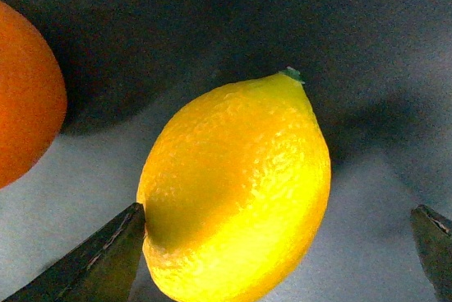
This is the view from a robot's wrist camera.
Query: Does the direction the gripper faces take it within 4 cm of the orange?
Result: No.
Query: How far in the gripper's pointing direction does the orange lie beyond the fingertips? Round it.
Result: Around 5 cm.
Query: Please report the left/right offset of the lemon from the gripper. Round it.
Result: Left: 1 cm.
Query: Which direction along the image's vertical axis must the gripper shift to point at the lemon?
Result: Up.
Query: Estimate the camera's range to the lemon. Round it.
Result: Around 9 cm.
